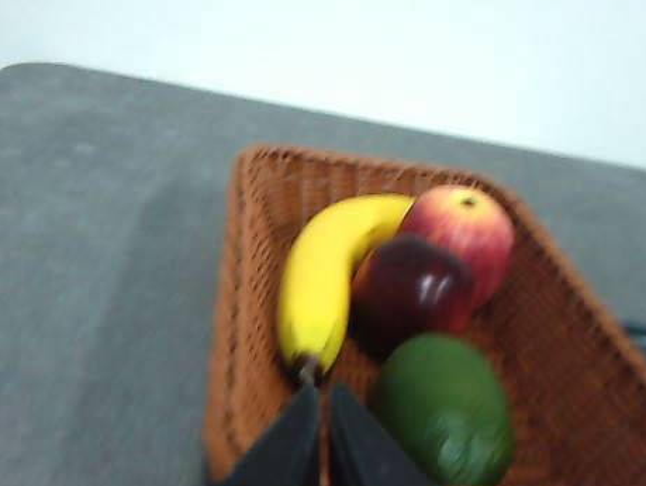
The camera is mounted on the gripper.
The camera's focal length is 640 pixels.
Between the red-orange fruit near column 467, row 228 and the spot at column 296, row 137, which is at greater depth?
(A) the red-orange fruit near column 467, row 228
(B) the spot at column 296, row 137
(B) the spot at column 296, row 137
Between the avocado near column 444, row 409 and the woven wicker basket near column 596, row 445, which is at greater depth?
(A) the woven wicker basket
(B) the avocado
(A) the woven wicker basket
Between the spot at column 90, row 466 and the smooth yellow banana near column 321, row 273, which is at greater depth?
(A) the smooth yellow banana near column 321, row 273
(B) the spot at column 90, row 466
(A) the smooth yellow banana near column 321, row 273
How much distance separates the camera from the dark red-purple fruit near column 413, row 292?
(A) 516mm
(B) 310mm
(B) 310mm
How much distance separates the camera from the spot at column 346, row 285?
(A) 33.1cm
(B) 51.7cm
(A) 33.1cm
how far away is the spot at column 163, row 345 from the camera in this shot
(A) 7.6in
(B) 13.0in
(B) 13.0in
